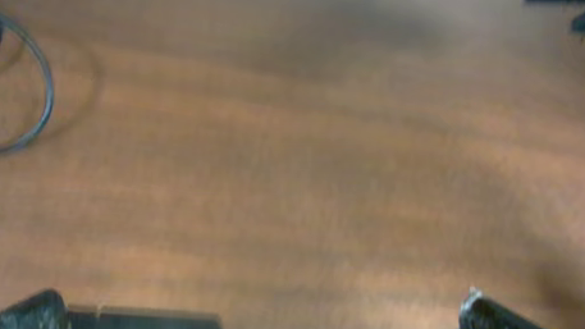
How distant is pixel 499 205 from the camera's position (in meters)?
0.483

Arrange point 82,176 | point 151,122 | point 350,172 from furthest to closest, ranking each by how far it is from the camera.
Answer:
1. point 350,172
2. point 151,122
3. point 82,176

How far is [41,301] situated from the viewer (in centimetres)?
8.2

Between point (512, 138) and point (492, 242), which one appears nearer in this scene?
point (492, 242)

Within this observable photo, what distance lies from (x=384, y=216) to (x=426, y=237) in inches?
1.91

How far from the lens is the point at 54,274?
30.4cm

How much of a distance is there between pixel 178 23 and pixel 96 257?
0.936 ft

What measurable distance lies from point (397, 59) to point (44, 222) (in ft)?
1.503

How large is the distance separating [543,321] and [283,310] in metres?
0.271

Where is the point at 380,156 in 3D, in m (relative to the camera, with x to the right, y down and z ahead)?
(0.097, -0.008, 0.466)

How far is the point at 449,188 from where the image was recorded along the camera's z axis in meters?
0.474

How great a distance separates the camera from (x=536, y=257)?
18.15 inches

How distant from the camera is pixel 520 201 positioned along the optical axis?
49.8cm

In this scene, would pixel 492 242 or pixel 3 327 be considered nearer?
pixel 3 327

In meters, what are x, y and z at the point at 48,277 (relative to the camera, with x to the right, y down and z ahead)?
(-0.184, 0.085, 0.301)

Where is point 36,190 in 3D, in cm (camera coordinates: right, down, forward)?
(-21.1, 2.1, 33.1)

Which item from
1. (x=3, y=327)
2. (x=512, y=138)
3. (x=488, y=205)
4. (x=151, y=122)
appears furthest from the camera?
(x=512, y=138)

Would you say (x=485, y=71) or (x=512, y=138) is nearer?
(x=512, y=138)

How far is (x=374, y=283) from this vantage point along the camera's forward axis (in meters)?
0.384

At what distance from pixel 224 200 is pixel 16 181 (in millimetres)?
173

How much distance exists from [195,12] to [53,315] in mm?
468

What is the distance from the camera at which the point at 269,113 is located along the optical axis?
17.70 inches

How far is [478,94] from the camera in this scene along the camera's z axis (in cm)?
58.2
